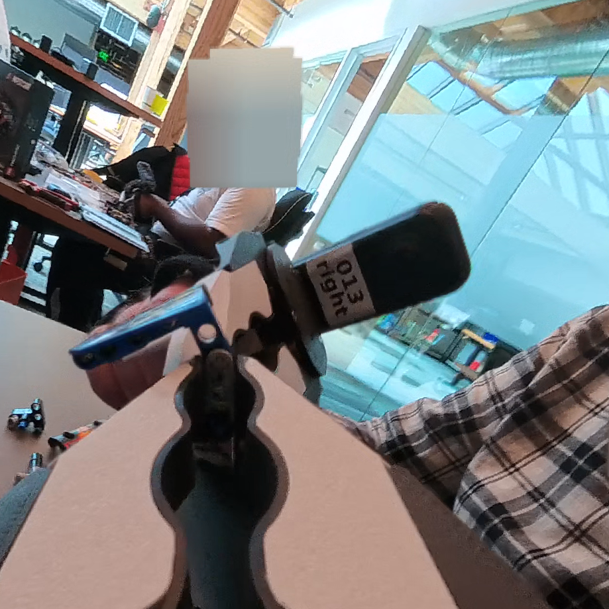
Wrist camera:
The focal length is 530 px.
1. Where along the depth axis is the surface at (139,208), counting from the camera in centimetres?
Roughly 200.0 centimeters
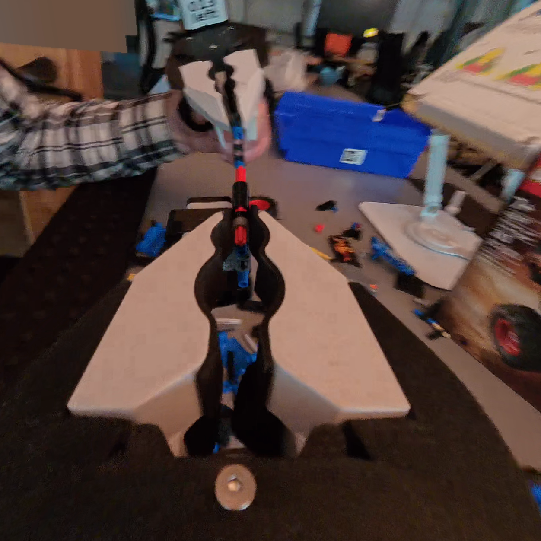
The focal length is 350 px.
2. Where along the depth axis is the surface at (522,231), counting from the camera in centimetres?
Roughly 29.8 centimeters
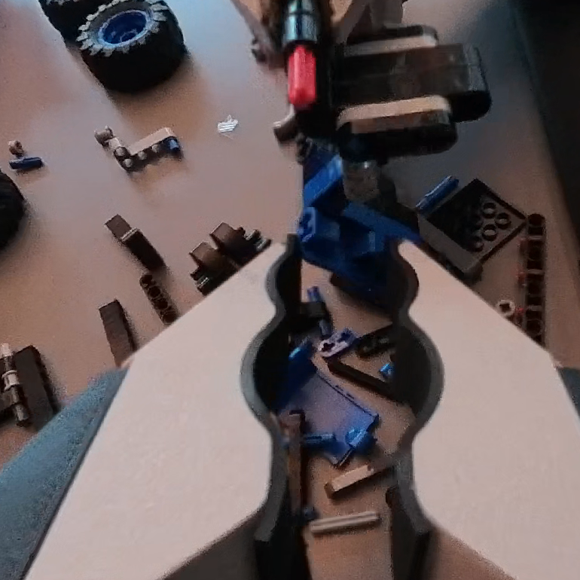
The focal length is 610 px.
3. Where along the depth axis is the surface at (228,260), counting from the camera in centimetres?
Roughly 26.0 centimeters
